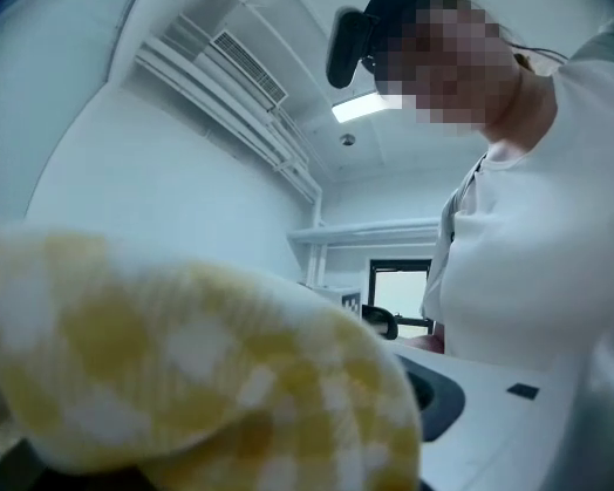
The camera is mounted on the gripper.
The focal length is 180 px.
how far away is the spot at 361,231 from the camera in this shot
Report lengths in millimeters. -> 2196 mm.
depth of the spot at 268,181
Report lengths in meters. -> 2.636 m.
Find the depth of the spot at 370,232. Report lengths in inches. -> 84.5 in.
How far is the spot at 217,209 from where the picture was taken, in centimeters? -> 187.2 cm.
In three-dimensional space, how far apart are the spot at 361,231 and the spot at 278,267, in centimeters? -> 131.6 cm.
